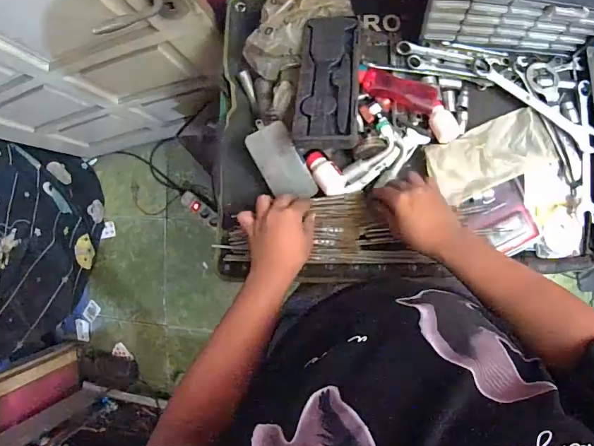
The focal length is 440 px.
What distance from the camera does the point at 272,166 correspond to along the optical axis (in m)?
0.672

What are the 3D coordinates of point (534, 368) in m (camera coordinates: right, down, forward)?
(0.218, 0.137, 0.346)

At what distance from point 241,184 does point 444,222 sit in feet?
1.073

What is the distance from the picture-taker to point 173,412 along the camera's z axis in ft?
1.428

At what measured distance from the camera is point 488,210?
0.667 metres

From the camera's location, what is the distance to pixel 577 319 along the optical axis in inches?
14.92

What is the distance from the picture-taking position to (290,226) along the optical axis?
57.9cm

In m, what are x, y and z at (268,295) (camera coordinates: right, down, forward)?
(-0.035, 0.086, 0.515)

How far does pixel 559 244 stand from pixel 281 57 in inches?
22.16

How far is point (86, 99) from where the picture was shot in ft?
3.366

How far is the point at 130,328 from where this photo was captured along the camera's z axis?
5.170 ft

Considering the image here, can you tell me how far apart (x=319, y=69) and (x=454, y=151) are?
0.803 ft

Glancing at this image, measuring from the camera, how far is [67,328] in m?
1.615

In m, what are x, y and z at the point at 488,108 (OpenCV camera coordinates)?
(0.314, -0.189, 0.652)

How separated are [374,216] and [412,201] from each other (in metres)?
0.133

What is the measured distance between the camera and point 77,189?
1417 millimetres
